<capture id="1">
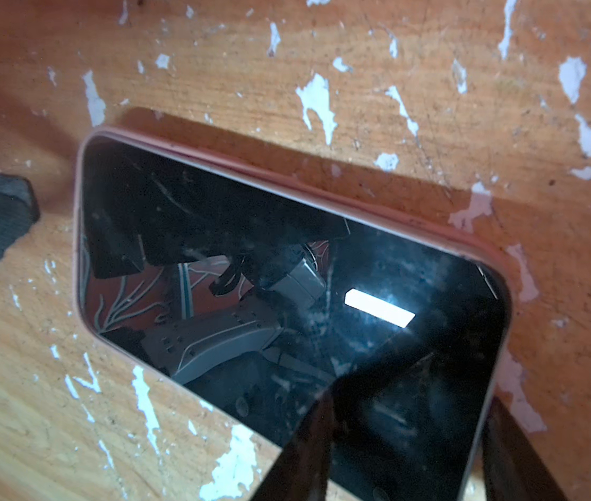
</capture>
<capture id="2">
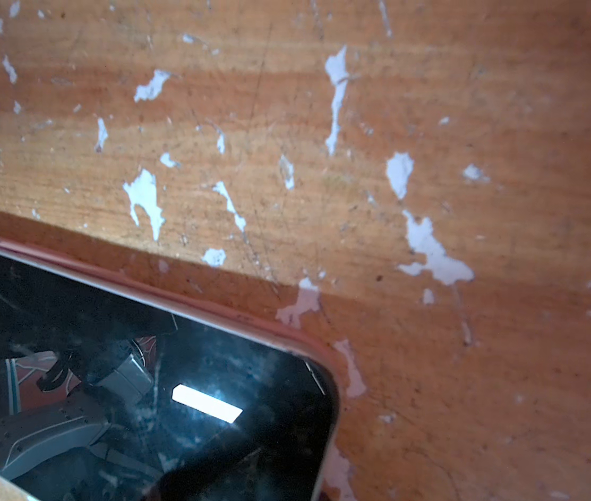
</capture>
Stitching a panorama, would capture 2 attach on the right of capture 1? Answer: yes
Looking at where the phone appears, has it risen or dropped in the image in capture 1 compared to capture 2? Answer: risen
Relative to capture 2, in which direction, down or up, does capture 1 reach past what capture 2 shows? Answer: down
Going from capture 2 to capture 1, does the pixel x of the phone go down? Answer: no
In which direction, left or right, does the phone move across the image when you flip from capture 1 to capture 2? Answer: left
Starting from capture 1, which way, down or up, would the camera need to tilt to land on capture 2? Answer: up
